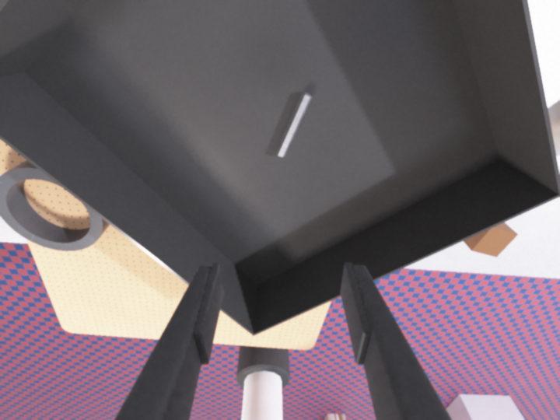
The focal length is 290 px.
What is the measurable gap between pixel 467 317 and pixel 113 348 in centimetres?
206.7

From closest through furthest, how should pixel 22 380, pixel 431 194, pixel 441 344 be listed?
1. pixel 431 194
2. pixel 441 344
3. pixel 22 380

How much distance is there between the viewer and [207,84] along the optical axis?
246 millimetres

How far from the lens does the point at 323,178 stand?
0.297m

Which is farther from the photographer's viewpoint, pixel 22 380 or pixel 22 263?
pixel 22 380

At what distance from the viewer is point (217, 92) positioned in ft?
0.819

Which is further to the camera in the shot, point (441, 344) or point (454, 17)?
point (441, 344)

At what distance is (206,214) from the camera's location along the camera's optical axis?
1.043ft

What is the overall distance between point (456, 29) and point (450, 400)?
9.025ft

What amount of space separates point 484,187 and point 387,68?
14.7cm

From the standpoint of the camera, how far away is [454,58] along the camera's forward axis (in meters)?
0.239

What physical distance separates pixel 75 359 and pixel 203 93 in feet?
7.207

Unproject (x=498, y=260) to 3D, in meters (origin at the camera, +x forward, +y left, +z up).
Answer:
(0.373, -0.282, -0.065)

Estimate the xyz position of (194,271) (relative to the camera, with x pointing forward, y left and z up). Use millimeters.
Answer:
(291, 86, -61)

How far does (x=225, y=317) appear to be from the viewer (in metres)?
0.421

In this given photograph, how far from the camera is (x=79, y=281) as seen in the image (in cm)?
37.5

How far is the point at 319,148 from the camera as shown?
0.279m

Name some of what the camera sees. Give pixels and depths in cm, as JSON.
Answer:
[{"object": "block", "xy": [491, 240], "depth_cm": 31.0}, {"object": "bin", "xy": [219, 106], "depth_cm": 25.6}]
